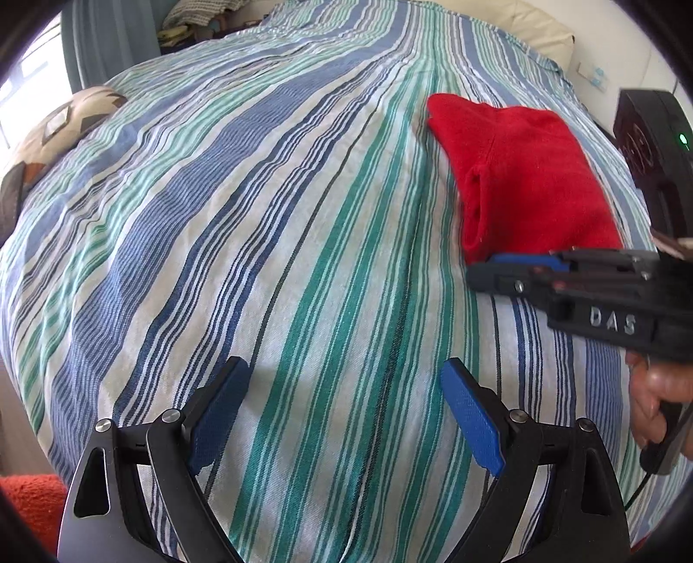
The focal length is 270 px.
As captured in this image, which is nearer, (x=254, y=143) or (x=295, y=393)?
(x=295, y=393)

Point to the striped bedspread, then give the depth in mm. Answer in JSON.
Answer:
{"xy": [259, 216], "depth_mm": 151}

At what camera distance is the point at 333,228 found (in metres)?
0.150

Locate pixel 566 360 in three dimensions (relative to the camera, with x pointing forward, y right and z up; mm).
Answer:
(115, 135, -45)

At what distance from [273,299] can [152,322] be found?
2.71 inches

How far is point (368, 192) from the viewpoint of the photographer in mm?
167

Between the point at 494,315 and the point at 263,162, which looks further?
the point at 263,162

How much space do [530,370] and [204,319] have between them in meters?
0.172

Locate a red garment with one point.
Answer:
(528, 173)

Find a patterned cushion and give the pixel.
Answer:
(56, 129)

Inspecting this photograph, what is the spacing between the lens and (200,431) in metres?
0.063

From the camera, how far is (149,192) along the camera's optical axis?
0.526ft

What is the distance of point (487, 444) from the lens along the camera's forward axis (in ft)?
0.204

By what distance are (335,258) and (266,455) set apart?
10.1cm

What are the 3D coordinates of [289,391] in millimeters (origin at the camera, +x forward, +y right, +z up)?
(105, -22, -44)

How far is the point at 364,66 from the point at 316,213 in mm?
385

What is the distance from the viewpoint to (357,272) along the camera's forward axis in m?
0.136

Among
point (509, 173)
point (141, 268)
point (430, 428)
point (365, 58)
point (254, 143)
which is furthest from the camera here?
point (365, 58)

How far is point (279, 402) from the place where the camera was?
10.2 centimetres

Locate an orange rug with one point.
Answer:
[30, 497]

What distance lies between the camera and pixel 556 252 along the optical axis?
0.127m
